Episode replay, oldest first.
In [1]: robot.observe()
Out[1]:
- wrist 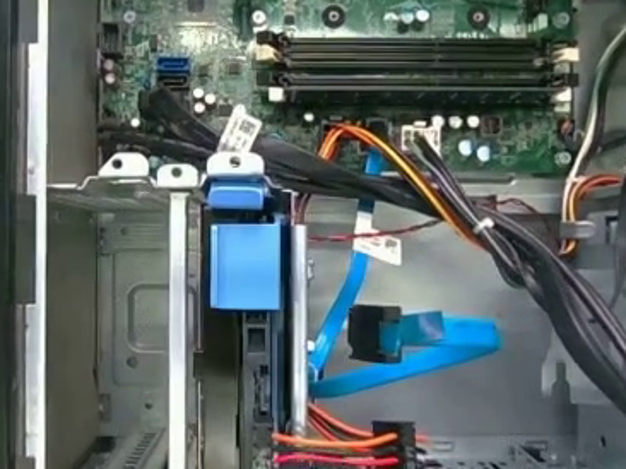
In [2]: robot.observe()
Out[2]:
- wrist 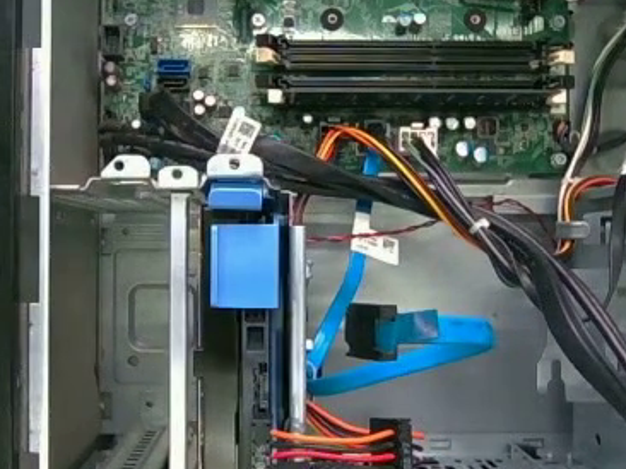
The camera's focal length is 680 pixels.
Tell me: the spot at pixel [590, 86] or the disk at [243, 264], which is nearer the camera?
the disk at [243, 264]
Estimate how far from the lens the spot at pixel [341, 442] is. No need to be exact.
approx. 22 cm
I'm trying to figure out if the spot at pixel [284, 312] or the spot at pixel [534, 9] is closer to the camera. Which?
the spot at pixel [284, 312]
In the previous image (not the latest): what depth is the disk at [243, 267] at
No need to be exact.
approx. 21 cm
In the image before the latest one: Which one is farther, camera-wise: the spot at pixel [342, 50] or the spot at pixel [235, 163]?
the spot at pixel [342, 50]
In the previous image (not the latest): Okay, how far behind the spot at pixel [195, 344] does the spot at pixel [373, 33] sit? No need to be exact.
approx. 14 cm
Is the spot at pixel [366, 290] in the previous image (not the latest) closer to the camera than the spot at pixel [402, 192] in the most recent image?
no
